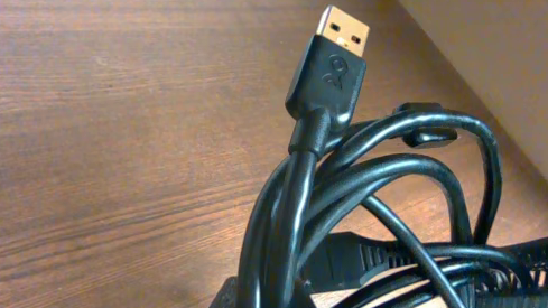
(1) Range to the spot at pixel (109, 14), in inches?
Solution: Roughly 18.5 in.
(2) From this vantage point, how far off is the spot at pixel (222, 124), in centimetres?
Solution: Maybe 44.5 cm.
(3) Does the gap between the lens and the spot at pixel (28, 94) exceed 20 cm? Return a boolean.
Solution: True
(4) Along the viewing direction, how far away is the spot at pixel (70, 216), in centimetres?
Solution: About 31.6 cm from the camera.
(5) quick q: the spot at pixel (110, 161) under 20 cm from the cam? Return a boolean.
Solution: False
